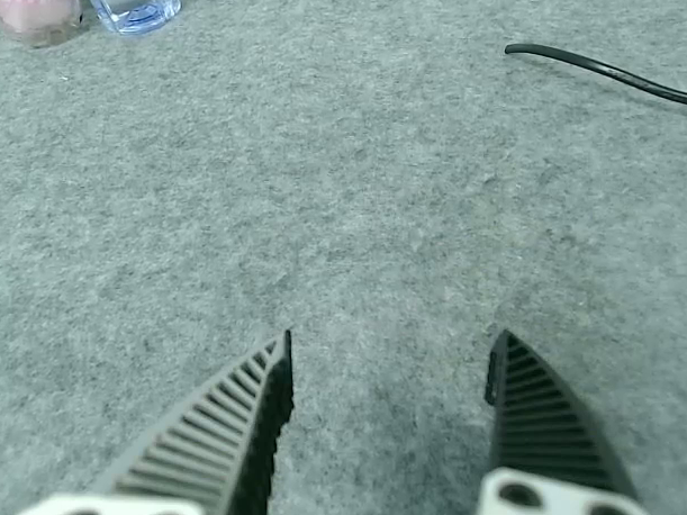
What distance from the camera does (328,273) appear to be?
22.7cm

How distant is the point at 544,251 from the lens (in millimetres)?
222

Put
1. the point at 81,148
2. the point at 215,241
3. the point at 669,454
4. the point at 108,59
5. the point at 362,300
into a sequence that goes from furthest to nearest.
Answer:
the point at 108,59
the point at 81,148
the point at 215,241
the point at 362,300
the point at 669,454

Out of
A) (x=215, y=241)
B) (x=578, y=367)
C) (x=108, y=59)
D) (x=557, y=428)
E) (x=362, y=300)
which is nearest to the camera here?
(x=557, y=428)

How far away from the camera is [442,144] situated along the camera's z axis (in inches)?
10.60

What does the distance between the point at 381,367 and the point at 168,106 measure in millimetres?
217

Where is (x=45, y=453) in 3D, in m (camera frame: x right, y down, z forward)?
(-0.113, 0.074, 0.192)

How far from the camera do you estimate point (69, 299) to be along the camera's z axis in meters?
0.234

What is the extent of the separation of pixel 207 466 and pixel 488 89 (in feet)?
0.874

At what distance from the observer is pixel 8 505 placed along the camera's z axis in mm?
182

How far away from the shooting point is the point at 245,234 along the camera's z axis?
0.245m

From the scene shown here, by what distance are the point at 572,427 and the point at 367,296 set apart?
131 millimetres

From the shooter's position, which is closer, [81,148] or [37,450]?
[37,450]

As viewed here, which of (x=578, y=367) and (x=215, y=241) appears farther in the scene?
(x=215, y=241)

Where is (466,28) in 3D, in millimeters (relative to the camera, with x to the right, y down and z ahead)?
(79, -148, 331)

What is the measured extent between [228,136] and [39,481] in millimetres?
190

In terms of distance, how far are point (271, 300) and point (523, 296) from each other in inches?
4.19

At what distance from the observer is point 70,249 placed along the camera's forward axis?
25.2cm

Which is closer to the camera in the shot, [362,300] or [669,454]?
[669,454]

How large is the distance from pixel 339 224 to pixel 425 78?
0.398 ft

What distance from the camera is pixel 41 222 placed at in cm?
26.6

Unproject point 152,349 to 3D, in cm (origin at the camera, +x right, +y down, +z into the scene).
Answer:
(-8.0, 3.9, 21.4)

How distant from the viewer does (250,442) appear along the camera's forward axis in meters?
0.091
